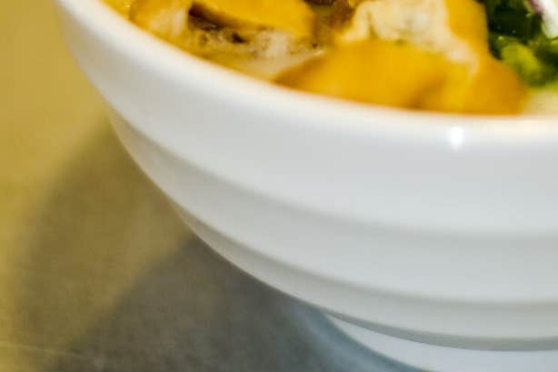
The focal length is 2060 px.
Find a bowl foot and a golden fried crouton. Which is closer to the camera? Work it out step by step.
Bowl foot: at (502, 359), depth ≈ 39.5 cm
Golden fried crouton: at (403, 78), depth ≈ 34.3 cm
Comparison: 34.3 < 39.5
Answer: golden fried crouton
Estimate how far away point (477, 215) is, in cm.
33.2
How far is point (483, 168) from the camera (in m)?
0.327
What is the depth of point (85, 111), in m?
0.488
